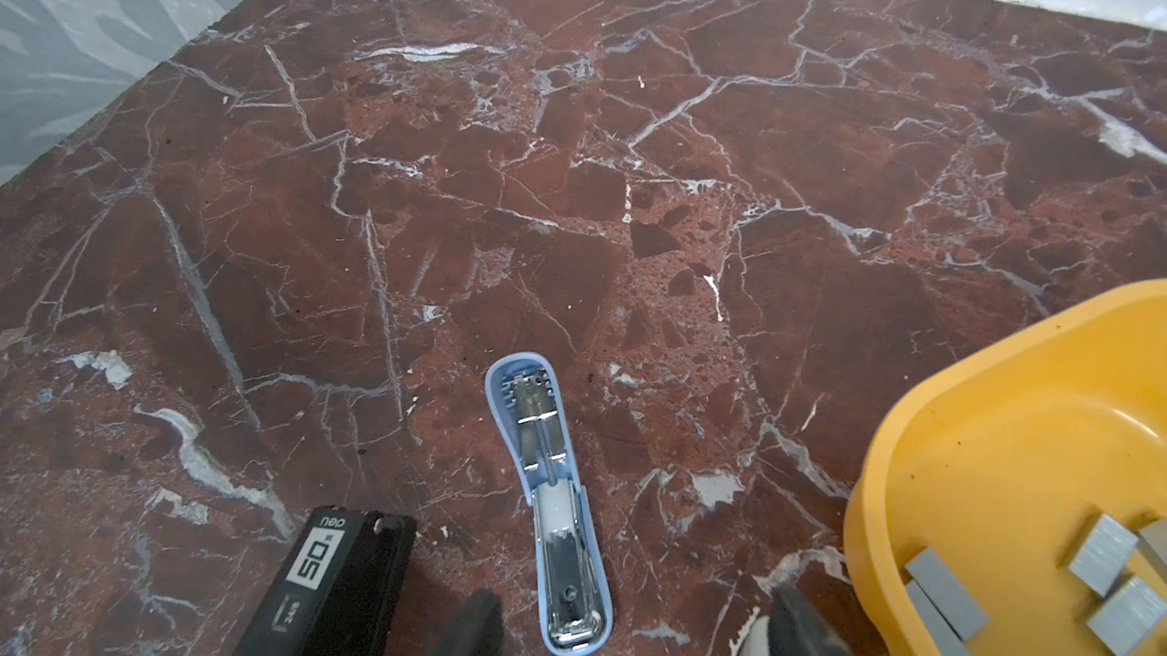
Input: In a Ken Burns effect going from the staples to the blue stapler, does the view drift right or left?
(A) right
(B) left
Output: (B) left
Input: If a laser pointer held at the blue stapler put its dot on the staples, in which direction across the image was it shining, left or right?
(A) left
(B) right
Output: (B) right
Input: Using the usual image convention with the origin at the top-left corner, which has a smaller row index: the blue stapler or the staples?
(A) the blue stapler
(B) the staples
Output: (A) the blue stapler
Input: If a scanner read this picture from top to bottom, which of the blue stapler or the staples would get scanned last?
(A) the blue stapler
(B) the staples
Output: (B) the staples
Input: If the yellow tray seen at (1097,408) were pushed sideways toward the image's nearest edge, would it go left or right?
(A) right
(B) left
Output: (A) right
